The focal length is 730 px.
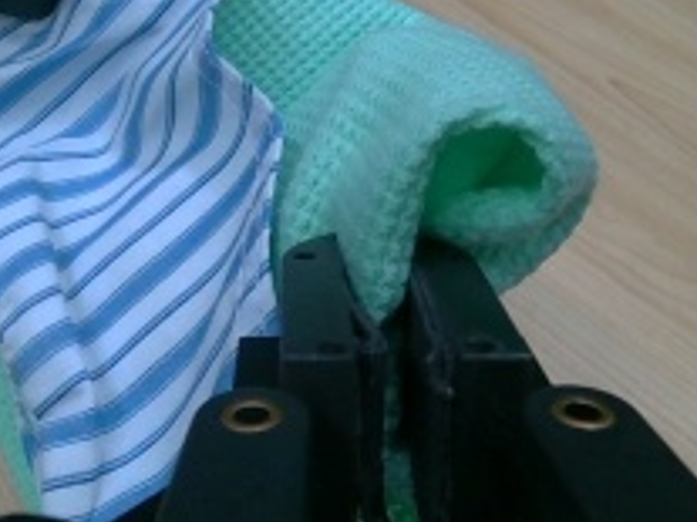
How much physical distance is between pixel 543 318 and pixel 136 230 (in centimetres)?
16.9

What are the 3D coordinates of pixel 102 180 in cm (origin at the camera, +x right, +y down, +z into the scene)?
(-4.7, -1.5, 13.6)

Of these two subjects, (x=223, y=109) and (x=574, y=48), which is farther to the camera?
(x=574, y=48)

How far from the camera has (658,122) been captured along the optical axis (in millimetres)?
310

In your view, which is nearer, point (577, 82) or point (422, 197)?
point (422, 197)

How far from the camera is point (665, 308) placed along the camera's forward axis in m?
0.26

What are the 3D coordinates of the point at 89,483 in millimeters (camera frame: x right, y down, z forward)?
(-35, 30, 96)

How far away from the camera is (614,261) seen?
271 mm

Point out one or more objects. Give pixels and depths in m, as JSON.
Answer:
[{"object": "striped cloth", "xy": [85, 230], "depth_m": 0.126}, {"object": "green cloth", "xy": [439, 129], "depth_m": 0.089}]

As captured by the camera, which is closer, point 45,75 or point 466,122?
point 466,122

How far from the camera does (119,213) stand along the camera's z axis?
0.13 metres

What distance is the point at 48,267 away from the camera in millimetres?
114

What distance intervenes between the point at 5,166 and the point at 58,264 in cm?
3.0

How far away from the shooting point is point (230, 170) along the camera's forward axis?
0.13 meters

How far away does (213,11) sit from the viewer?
0.14 meters

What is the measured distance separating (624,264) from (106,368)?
8.40 inches

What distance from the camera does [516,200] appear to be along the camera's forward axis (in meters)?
0.10

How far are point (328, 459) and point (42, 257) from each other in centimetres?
6.6
